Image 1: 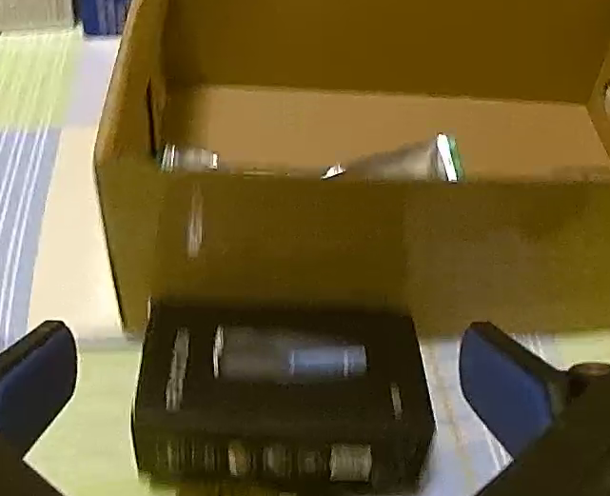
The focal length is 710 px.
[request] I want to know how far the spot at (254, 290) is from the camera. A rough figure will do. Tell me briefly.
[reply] About 34 centimetres.
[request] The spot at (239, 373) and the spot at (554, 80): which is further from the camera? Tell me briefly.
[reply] The farther one is the spot at (554, 80).
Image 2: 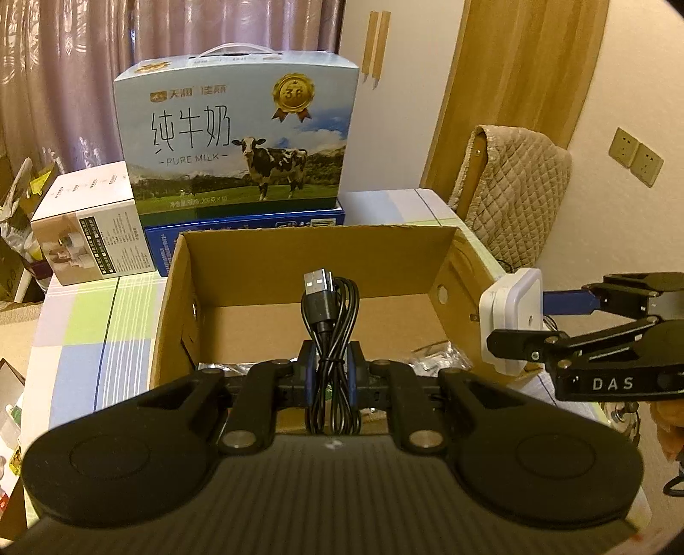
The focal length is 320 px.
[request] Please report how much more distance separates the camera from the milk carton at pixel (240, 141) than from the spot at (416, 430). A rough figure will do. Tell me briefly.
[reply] My estimate is 27 centimetres.
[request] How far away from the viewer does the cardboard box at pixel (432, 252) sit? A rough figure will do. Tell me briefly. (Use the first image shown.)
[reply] It's roughly 32 centimetres from the lens.
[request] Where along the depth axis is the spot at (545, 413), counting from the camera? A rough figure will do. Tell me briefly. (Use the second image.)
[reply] Its depth is about 6 centimetres.
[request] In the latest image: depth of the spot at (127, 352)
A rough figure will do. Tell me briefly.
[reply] Looks like 34 centimetres.
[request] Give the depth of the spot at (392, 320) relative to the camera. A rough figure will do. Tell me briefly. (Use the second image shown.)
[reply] Its depth is about 43 centimetres.
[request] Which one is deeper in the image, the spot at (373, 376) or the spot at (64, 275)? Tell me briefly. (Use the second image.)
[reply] The spot at (64, 275) is the farther one.
